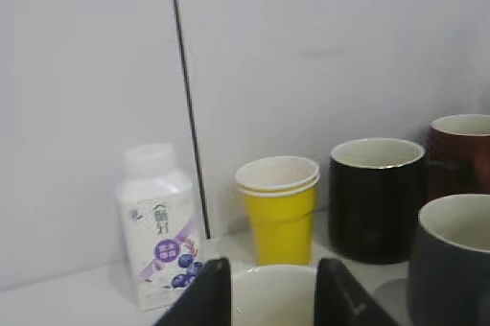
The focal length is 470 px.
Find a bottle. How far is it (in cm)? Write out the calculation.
Position in the image: (156, 195)
Opposite edges: (124, 231), (196, 218)
Size in pixels = √((196 − 124)² + (231 − 218)²) = 73 px
Real size ≈ 5.5 cm
Distance from the camera = focal length × real size / size in pixels = 470 × 5.5 / 73 = 35.4 cm
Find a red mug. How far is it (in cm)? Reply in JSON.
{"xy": [474, 151], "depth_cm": 45.0}
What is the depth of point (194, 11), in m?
0.419
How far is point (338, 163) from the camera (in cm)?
40.8
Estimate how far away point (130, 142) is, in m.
0.433
